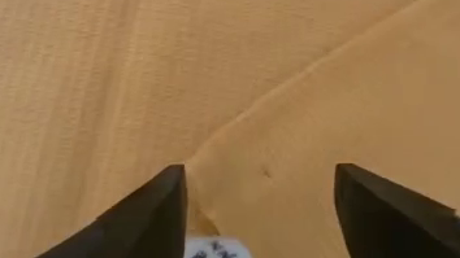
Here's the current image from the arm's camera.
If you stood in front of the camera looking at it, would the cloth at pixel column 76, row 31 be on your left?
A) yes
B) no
B) no
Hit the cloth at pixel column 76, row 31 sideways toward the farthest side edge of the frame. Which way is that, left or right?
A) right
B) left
A) right
